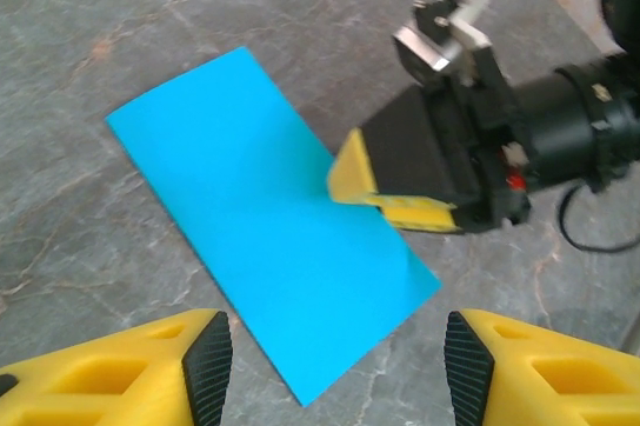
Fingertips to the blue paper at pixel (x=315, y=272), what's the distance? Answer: 17.6 cm
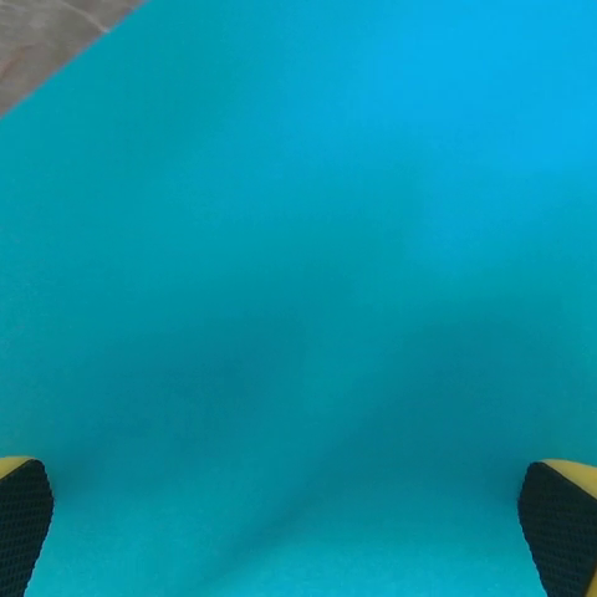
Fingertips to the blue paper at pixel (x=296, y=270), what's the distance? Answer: 4.0 cm
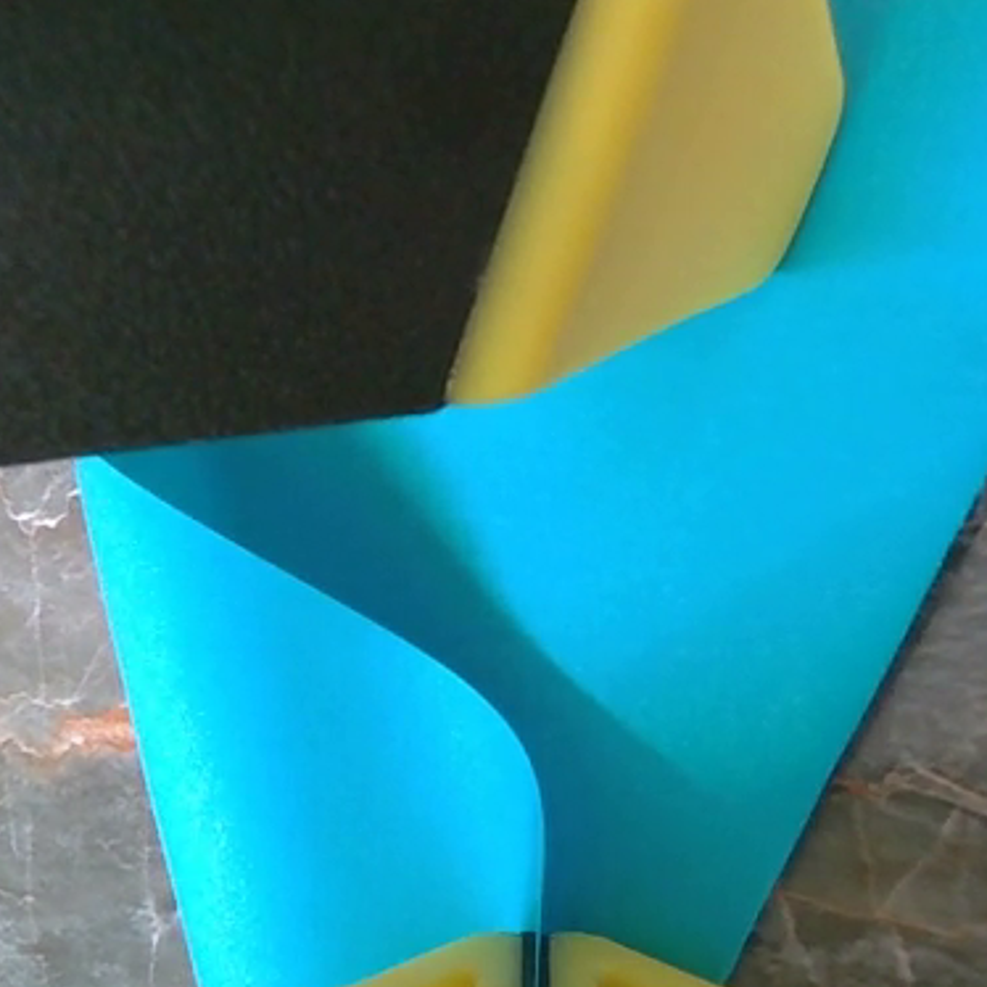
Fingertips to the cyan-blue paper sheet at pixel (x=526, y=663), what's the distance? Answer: 2.9 cm
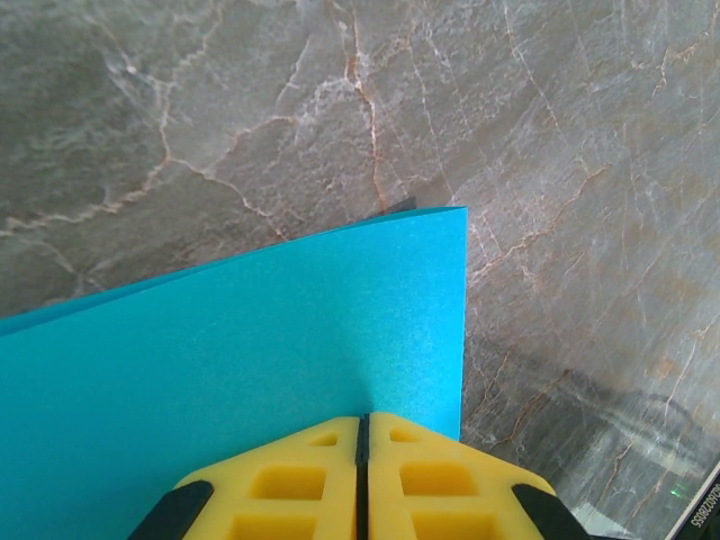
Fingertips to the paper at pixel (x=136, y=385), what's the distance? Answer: 4.9 cm
